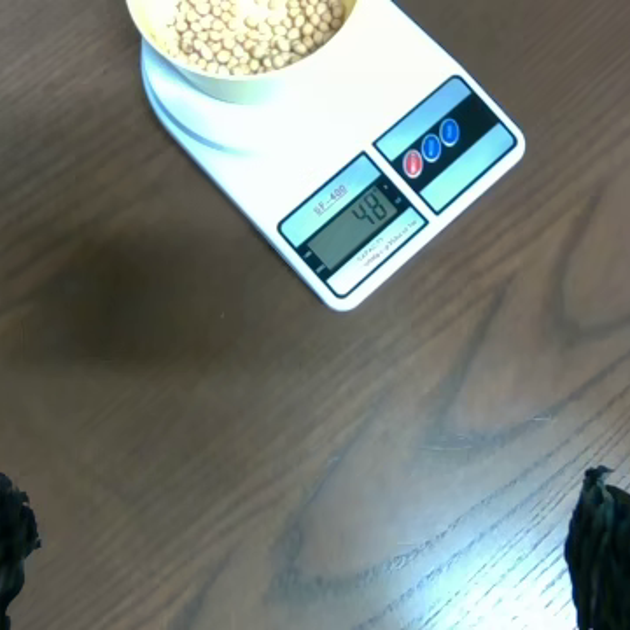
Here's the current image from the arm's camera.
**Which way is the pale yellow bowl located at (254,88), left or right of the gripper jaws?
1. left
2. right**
1. left

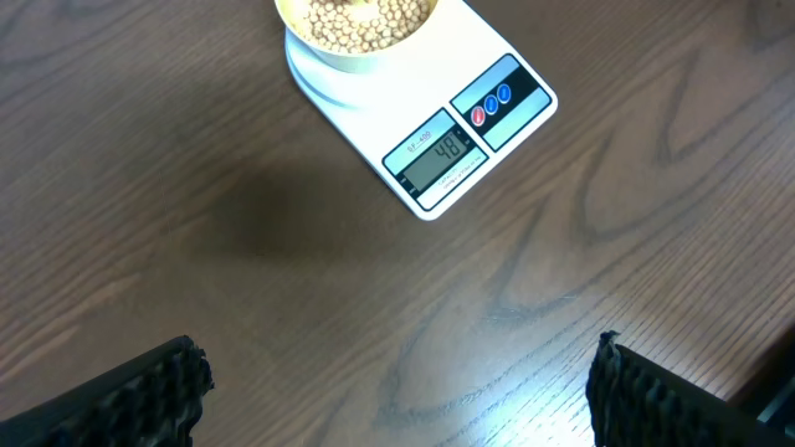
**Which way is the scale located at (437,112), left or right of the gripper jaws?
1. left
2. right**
2. right

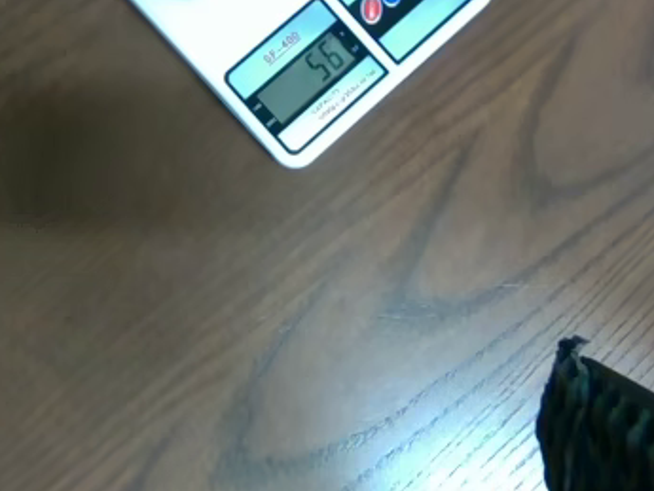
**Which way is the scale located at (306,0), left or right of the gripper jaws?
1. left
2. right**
2. right

